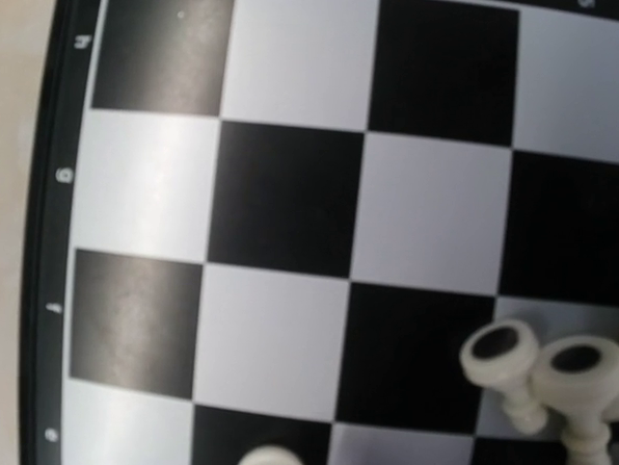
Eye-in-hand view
The surface at (314,45): less than 0.2 m from camera? Reply YES or NO.
YES
the depth at the surface at (530,448), in metres?
0.109 m
What's the camera depth reading for the surface at (79,345), in metres?
0.116 m
Checking: how far is the surface at (82,283) from my camera right now, in metres?
0.116 m
Is the surface at (616,422) less than 0.06 m away from where the picture was taken? Reply YES or NO.
NO
Guess how far the surface at (222,129) is from the lens. Give it in metres.
0.113 m
Can you tell if the surface at (155,246) is more than 0.2 m away from the camera? Reply YES or NO.
NO
